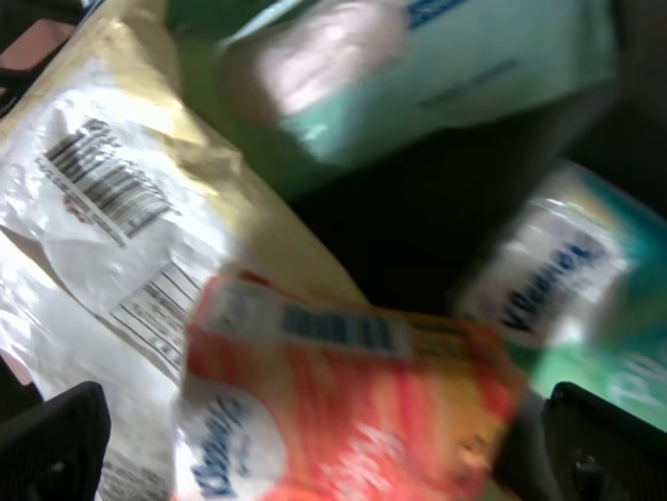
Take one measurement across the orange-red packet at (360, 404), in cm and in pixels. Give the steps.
True span ≈ 6.9 cm
Edges: (183, 386), (507, 420)
Apparent span = √((507 - 183)² + (420 - 386)²) = 326 px
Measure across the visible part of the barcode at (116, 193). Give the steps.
True span ≈ 2.4 cm
Edges: (71, 136), (143, 227)
Apparent span = √((143 - 71)² + (227 - 136)²) = 116 px
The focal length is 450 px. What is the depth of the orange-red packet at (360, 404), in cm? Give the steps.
Depth = focal length × true span / apparent span = 450 × 6.9 / 326 = 9.5 cm
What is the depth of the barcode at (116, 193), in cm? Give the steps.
Depth = focal length × true span / apparent span = 450 × 2.4 / 116 = 9.3 cm
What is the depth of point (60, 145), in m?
0.096
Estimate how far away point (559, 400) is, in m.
0.088
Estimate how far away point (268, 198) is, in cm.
10.8
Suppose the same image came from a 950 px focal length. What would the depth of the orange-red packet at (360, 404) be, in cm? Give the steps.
Depth = focal length × true span / apparent span = 950 × 6.9 / 326 = 20.1 cm
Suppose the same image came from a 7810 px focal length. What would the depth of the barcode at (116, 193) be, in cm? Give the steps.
Depth = focal length × true span / apparent span = 7810 × 2.4 / 116 = 161.6 cm
